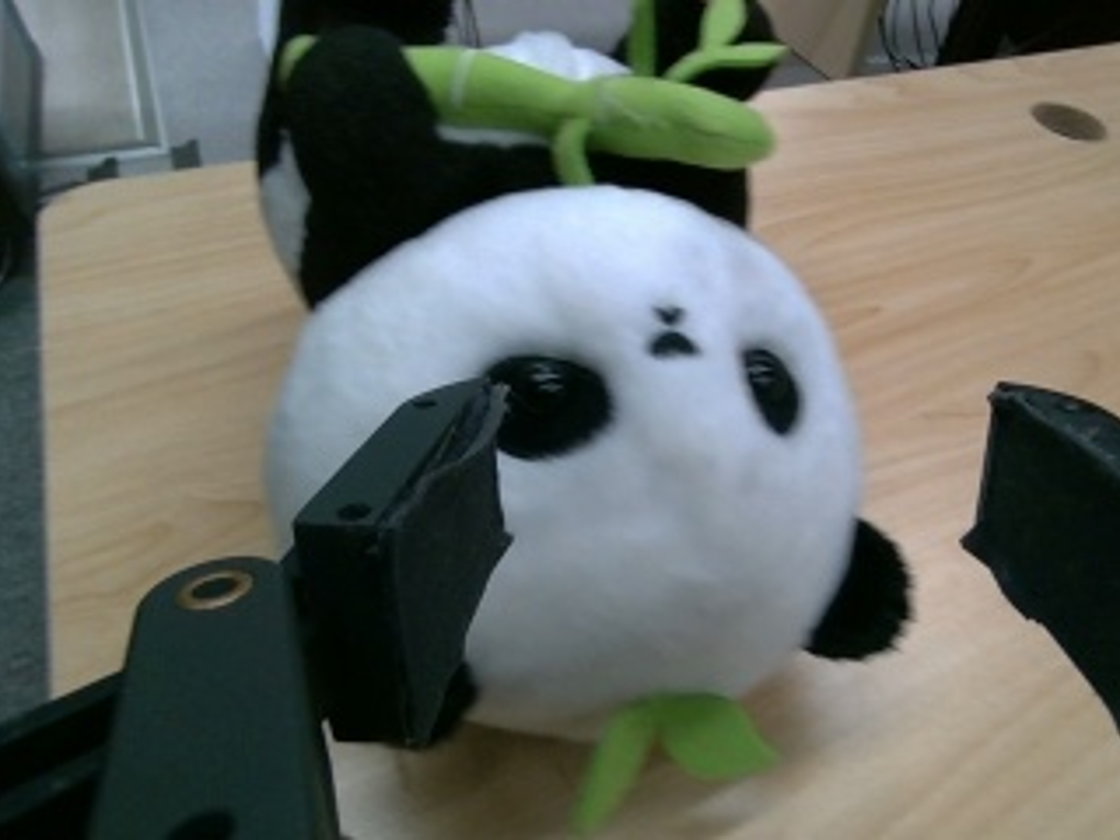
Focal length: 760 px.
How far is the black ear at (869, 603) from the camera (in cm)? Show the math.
Real size ≈ 3.0 cm
Opposite edges: (847, 657), (895, 544)
Size in pixels = √((895 - 847)² + (657 - 544)²) = 123 px
Depth = focal length × real size / size in pixels = 760 × 3.0 / 123 = 18.5 cm
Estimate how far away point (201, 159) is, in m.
1.422
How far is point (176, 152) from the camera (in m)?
1.426
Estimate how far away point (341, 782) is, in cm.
18.0
